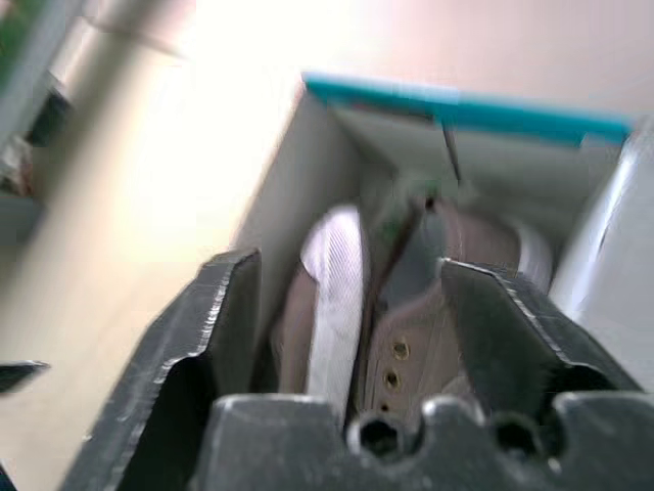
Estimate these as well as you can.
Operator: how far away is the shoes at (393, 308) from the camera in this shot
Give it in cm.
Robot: 16.7cm.
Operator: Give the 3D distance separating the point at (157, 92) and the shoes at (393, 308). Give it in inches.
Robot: 12.2in or so.
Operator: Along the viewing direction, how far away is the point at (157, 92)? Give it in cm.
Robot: I'd say 36.1cm.
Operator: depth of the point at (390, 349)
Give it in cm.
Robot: Roughly 15.7cm from the viewpoint.
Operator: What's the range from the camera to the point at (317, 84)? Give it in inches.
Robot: It's about 7.3in away.
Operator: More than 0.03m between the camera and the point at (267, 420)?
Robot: yep
